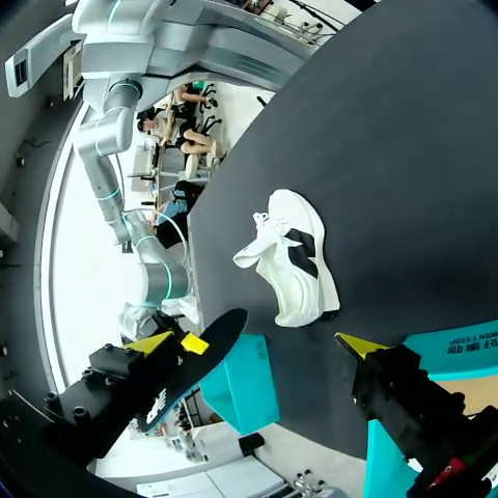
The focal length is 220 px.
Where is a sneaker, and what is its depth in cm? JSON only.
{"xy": [285, 249], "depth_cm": 39.1}
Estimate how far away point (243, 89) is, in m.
2.189
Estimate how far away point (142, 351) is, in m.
0.076
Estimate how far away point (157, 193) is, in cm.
286.3
